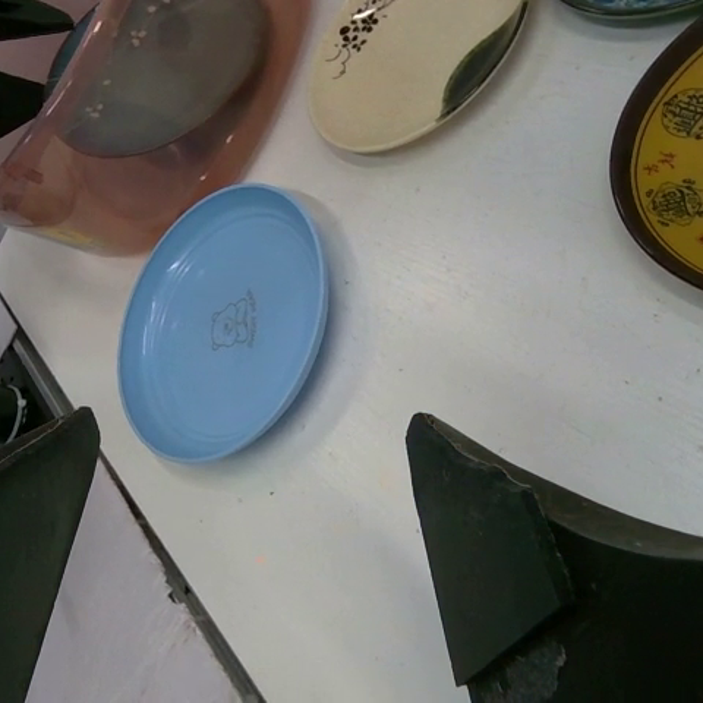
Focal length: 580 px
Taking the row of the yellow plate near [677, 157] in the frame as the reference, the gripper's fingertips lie below it.
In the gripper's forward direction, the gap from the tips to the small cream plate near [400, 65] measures 0.304 m.
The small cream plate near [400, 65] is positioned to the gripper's right.
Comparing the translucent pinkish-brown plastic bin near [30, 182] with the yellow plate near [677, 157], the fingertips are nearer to the yellow plate.
